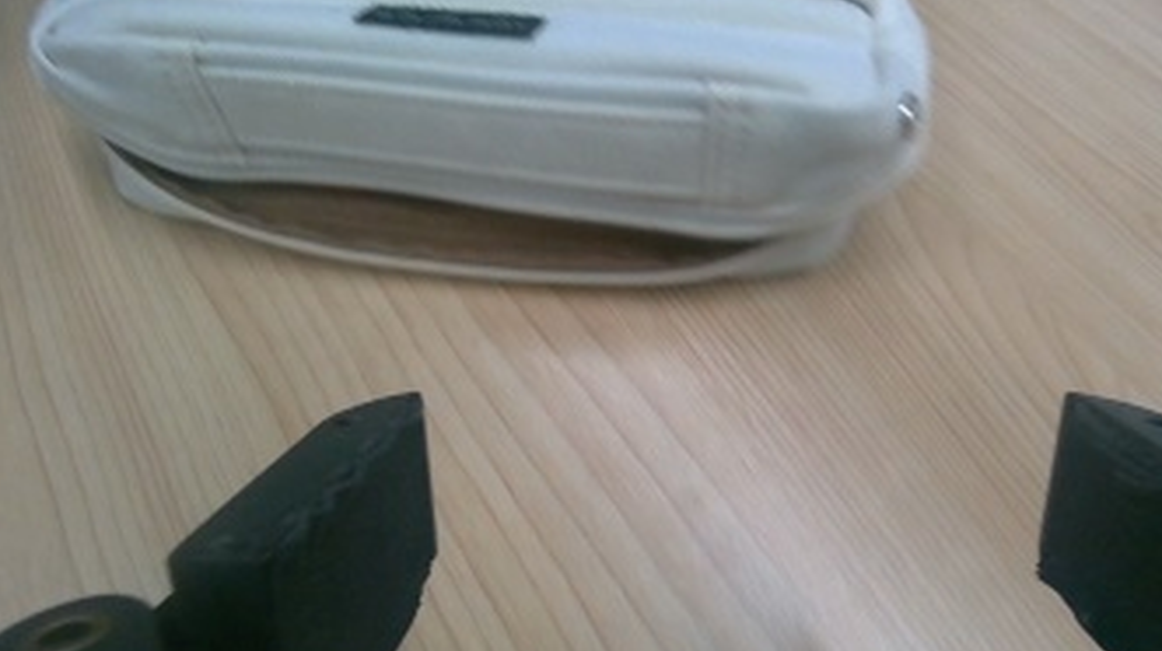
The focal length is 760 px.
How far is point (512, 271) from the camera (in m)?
0.20
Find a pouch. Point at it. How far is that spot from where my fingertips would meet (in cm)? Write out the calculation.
Where the fingertips would meet: at (731, 432), depth ≈ 11.2 cm
Pouch: at (491, 89), depth ≈ 16.7 cm
Forward = object depth - fingertip depth = 16.7 - 11.2 = 5.5 cm
Right of the fingertips ≈ -4.8 cm
Down from the fingertips ≈ -7.2 cm
Distance = √(forward² + right² + down²) = √(5.5² + (-4.8)² + (-7.2)²) = 10.3 cm
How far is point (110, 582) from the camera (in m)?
0.16
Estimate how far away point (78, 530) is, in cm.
16.6
